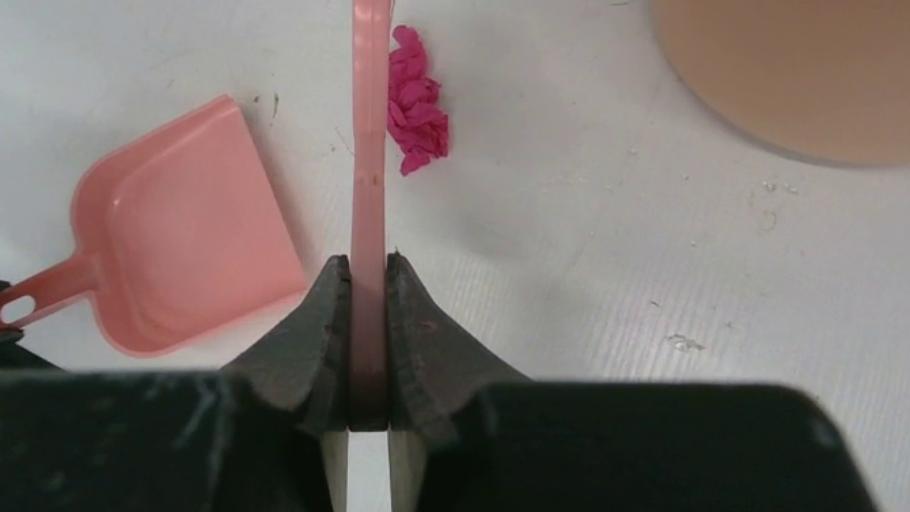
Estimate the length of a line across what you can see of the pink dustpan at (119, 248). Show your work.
Real size ≈ 13.9 cm
Opposite edges: (86, 174), (165, 351)
Apparent size = √((165 − 86)² + (351 − 174)²) = 194 px
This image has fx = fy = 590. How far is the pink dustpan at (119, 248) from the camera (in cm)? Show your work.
Distance from the camera = focal length × real size / apparent size = 590 × 13.9 / 194 = 42.3 cm
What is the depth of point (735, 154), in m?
0.314
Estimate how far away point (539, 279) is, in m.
0.335
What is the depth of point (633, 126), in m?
0.333
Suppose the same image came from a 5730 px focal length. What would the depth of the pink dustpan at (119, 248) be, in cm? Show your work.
Distance from the camera = focal length × real size / apparent size = 5730 × 13.9 / 194 = 410.6 cm
